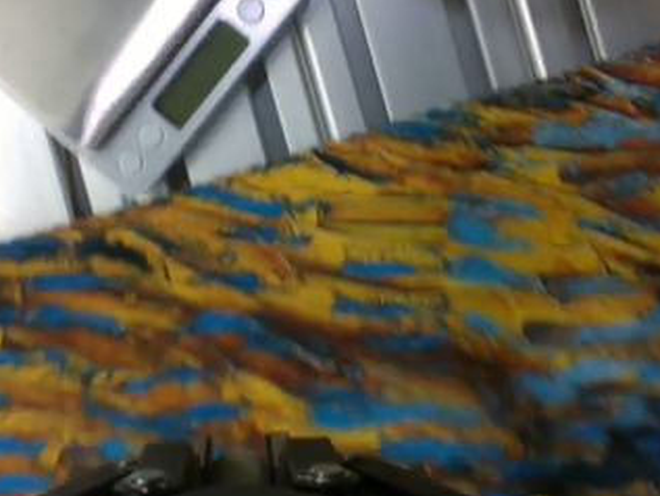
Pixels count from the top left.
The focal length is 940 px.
camera depth of the spot at pixel (125,372)	14.0 inches
the spot at pixel (332,324) distance to camera	14.0 inches
the spot at pixel (471,292) camera range	13.9 inches
the spot at pixel (382,165) camera range	13.8 inches
the spot at pixel (55,230) depth (from camera)	13.8 inches
